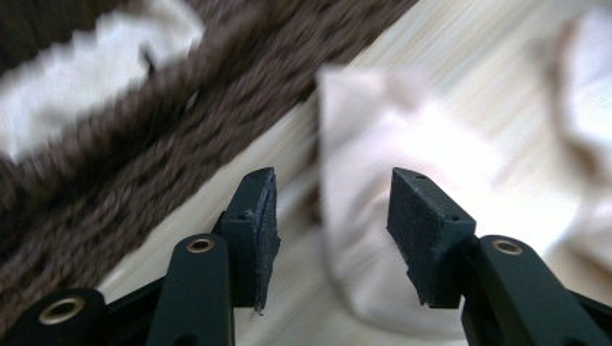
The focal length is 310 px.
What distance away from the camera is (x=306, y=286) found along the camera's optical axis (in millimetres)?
122

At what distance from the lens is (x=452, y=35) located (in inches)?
6.82

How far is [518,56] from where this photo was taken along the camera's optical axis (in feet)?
0.538

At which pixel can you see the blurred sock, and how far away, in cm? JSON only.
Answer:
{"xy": [376, 136], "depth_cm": 14.6}

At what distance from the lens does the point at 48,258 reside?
10.1 centimetres

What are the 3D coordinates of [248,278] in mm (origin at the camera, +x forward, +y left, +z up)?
(75, 14, -26)

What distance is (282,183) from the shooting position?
0.462ft

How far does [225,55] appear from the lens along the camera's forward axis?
0.098 m

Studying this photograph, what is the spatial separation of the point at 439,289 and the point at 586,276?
0.090 metres

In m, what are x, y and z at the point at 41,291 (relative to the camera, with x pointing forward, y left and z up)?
(0.104, 0.089, -0.040)

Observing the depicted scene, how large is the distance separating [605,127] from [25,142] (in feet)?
0.711

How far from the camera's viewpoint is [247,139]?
143mm

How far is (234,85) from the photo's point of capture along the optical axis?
0.390 ft

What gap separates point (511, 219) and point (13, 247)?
0.571 ft

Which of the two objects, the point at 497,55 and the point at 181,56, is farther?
the point at 497,55

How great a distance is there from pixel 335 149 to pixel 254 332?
83mm

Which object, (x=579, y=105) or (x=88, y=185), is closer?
(x=88, y=185)

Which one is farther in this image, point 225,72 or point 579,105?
point 579,105
